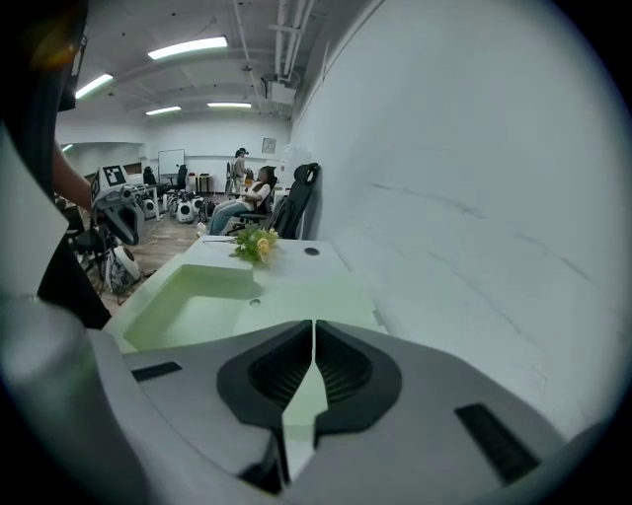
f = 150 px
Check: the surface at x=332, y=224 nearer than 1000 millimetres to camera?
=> yes
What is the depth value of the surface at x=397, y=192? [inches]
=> 13.4 inches
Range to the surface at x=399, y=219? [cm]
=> 33.6 centimetres
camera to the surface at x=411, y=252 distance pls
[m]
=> 0.298 metres
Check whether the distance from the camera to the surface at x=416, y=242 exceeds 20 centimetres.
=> yes
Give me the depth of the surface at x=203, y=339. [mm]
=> 216 millimetres
